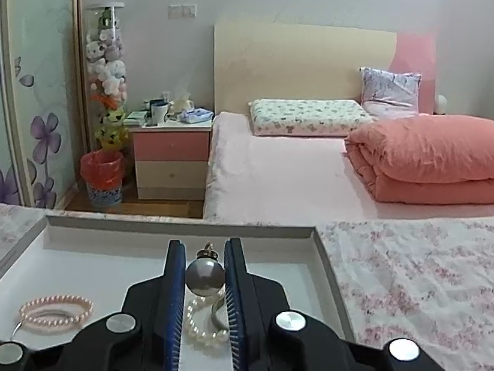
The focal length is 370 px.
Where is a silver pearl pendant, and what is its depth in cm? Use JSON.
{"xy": [204, 276], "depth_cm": 11.6}
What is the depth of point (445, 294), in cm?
30.8
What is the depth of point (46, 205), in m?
1.886
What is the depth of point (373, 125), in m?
1.355
